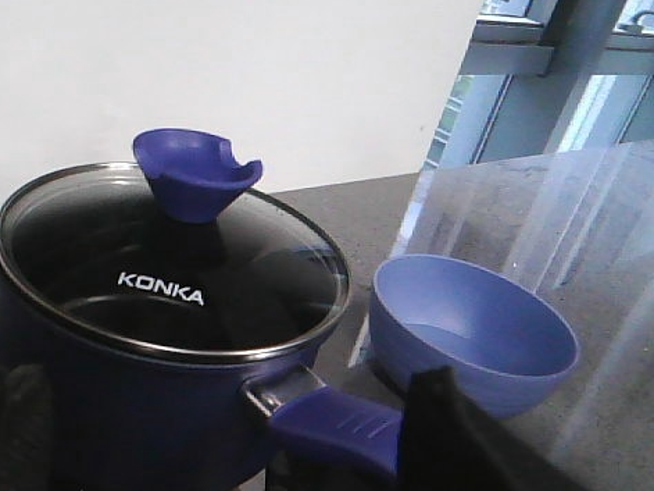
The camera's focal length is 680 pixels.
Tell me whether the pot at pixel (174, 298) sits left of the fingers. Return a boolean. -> true
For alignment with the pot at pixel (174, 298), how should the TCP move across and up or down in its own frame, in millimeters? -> left 21 mm; down 52 mm
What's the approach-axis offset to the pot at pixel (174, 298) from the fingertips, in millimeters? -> roughly 148 mm
